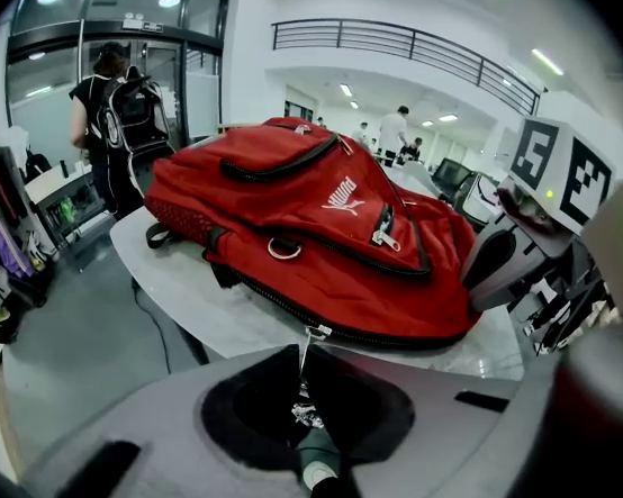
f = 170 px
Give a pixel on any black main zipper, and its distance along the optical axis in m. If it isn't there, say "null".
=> column 391, row 340, 0.12 metres
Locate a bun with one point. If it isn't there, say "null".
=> null
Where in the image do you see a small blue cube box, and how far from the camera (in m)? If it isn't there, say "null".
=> null
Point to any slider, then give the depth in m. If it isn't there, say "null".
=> column 316, row 332, 0.12 metres
